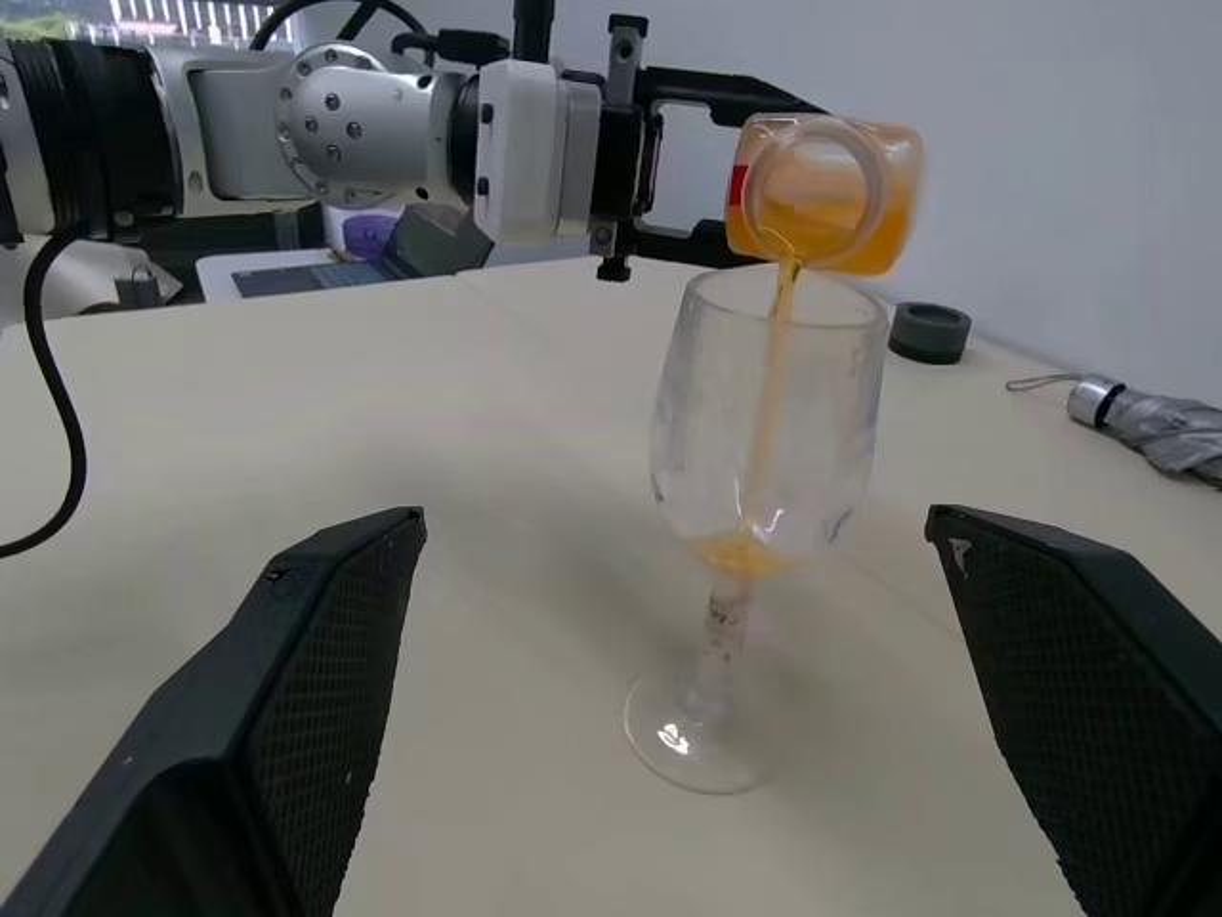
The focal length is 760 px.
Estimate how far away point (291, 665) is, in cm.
6.3
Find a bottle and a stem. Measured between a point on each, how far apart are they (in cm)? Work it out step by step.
Bottle: at (825, 186), depth ~ 21.0 cm
Stem: at (711, 696), depth ~ 29.6 cm
Gap across the image ~ 17.0 cm
Depth gap = 29.6 - 21.0 = 8.6 cm
Straight-line distance = sqrt(gap across the image**2 + depth gap**2) = sqrt(17.0**2 + 8.6**2) = 19.1 cm
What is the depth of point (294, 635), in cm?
6.6
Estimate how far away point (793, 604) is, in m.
0.359
